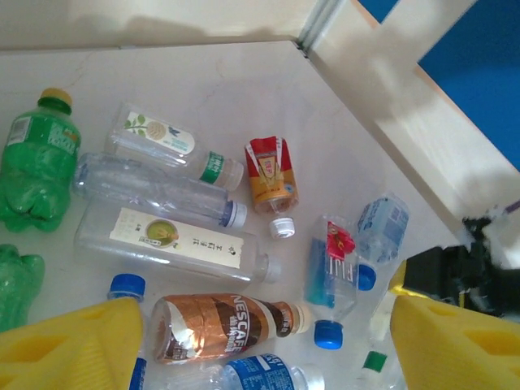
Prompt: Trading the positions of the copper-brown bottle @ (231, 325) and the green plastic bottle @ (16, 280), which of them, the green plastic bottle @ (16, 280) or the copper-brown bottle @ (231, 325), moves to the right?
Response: the green plastic bottle

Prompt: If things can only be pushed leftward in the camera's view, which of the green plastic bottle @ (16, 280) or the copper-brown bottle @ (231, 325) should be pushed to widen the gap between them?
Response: the green plastic bottle

